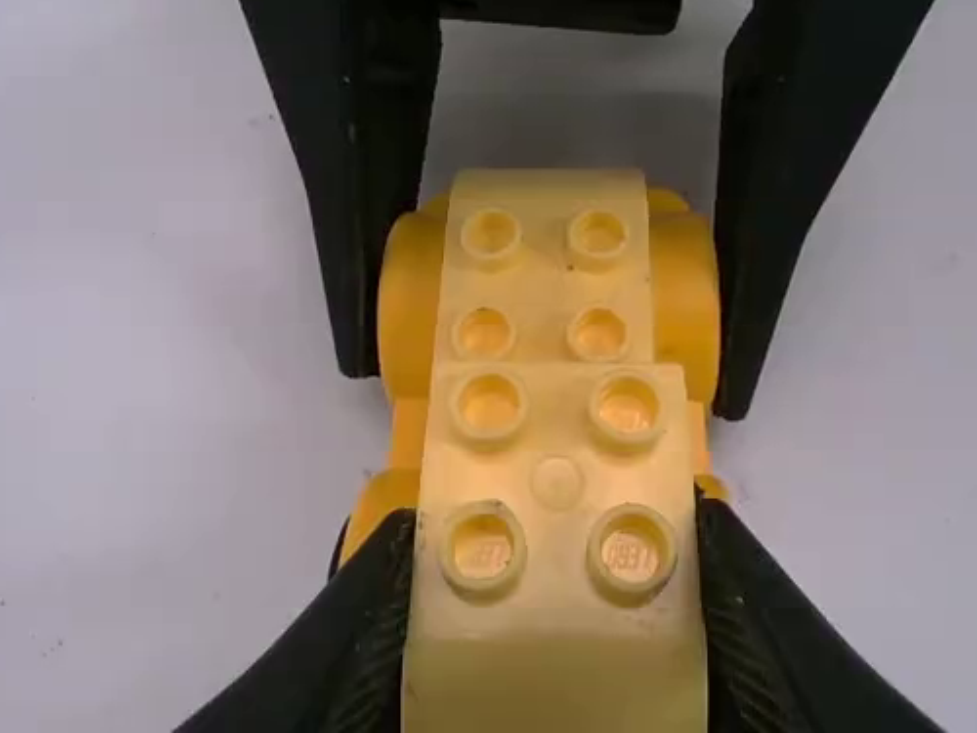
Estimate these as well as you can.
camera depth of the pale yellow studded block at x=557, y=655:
8 cm
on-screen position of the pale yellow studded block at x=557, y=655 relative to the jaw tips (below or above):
below
